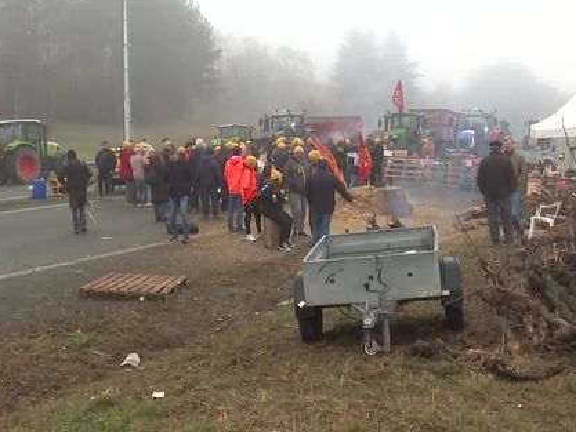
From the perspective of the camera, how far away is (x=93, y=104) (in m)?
63.2

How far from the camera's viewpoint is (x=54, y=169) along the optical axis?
1219 inches

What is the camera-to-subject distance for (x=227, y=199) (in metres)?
18.4

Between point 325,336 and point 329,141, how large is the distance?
25.1 metres

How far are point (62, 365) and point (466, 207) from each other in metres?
14.0

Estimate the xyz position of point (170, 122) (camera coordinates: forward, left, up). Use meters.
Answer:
(67.04, 10.06, 8.06)

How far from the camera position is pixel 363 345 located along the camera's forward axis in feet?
22.5

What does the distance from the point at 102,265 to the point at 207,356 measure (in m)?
5.40

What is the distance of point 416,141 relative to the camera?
112 ft

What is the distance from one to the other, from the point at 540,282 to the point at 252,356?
8.78 ft

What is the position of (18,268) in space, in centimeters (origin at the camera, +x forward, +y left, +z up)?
(1177, 403, -79)

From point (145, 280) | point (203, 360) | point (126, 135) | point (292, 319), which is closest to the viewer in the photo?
point (203, 360)

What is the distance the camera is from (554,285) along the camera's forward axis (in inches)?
266

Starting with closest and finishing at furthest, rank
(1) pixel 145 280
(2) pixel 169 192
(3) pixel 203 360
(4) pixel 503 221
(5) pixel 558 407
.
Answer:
(5) pixel 558 407 < (3) pixel 203 360 < (1) pixel 145 280 < (4) pixel 503 221 < (2) pixel 169 192

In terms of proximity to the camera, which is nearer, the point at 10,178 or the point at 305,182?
the point at 305,182

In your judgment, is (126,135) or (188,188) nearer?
(188,188)

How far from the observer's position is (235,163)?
14.8m

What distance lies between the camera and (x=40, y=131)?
3059 centimetres

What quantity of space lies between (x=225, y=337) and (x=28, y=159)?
77.5 ft

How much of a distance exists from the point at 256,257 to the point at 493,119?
108ft

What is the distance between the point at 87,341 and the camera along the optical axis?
26.5 feet

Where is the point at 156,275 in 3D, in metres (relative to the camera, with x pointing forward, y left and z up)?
(11.43, 1.92, -0.87)

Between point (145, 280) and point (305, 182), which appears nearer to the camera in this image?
point (145, 280)
